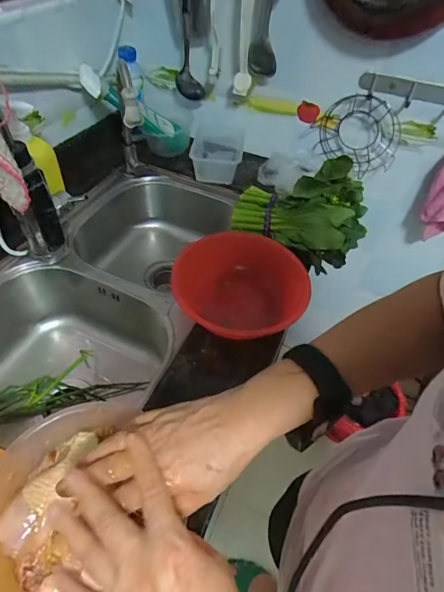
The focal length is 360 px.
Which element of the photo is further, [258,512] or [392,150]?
[258,512]

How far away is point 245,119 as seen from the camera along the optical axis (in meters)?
0.97

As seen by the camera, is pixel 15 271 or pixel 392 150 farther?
pixel 392 150

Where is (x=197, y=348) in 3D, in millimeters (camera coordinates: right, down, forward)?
(-37, 77, 541)

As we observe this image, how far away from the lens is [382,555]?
22.9 cm

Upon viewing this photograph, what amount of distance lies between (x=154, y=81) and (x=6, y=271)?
0.66 m

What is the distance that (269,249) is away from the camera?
0.62 meters

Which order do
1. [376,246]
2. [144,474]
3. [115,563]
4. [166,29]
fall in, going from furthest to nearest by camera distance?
[376,246]
[166,29]
[144,474]
[115,563]

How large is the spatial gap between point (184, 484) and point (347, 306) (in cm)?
104.7

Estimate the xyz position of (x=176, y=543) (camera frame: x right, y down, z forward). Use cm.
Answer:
(-3.0, 16.1, 24.8)

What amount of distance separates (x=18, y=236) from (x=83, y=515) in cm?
54.6

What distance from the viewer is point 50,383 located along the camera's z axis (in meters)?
0.71

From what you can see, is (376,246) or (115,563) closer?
(115,563)

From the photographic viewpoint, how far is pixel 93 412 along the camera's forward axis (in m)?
0.40

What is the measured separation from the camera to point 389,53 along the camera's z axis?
743mm

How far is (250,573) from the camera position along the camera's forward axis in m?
1.10

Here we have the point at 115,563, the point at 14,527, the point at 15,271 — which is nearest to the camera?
the point at 115,563

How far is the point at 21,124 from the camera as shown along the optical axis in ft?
1.91

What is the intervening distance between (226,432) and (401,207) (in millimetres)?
895

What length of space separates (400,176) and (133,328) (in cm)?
73.5

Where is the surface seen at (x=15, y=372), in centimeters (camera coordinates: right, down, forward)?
(-41.9, 15.4, 73.4)

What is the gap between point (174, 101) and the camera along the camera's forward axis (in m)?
0.95

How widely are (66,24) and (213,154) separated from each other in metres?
0.43
